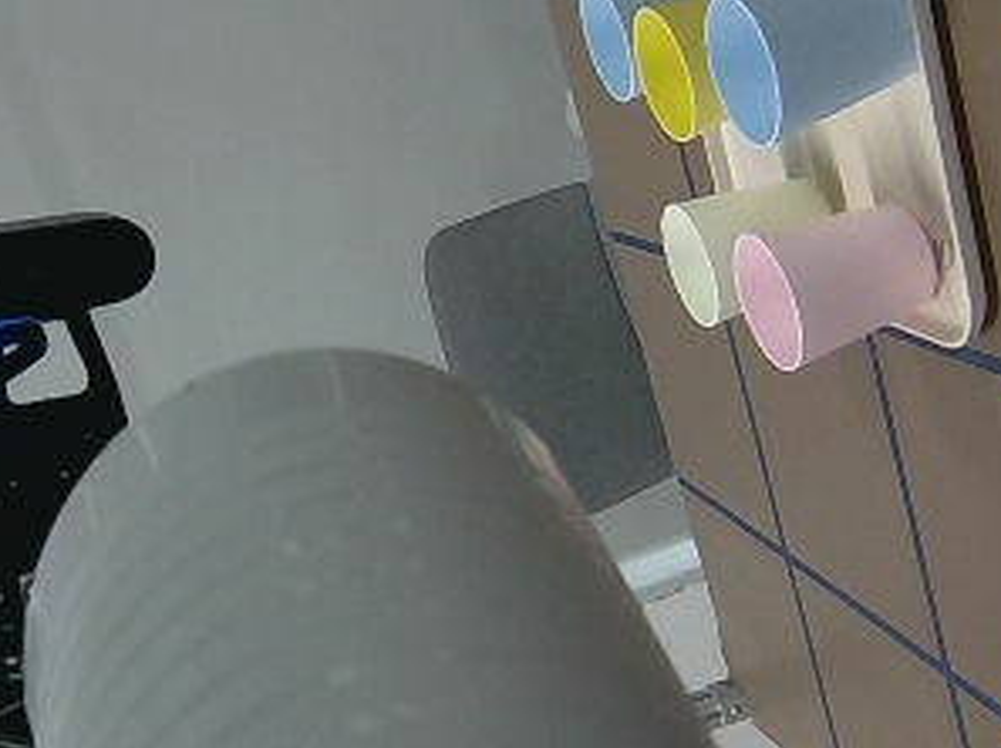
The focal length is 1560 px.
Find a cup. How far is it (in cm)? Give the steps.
Pixel: (830, 281)
Endpoints: (747, 311), (924, 236)
Size in the image = √((924 - 747)² + (311 - 236)²) = 192 px
Physical size ≈ 9.6 cm
Depth = focal length × physical size / size in the image = 1560 × 9.6 / 192 = 78.0 cm
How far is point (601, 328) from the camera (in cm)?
198.9
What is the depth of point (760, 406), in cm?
114.7
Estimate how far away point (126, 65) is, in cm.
223.0
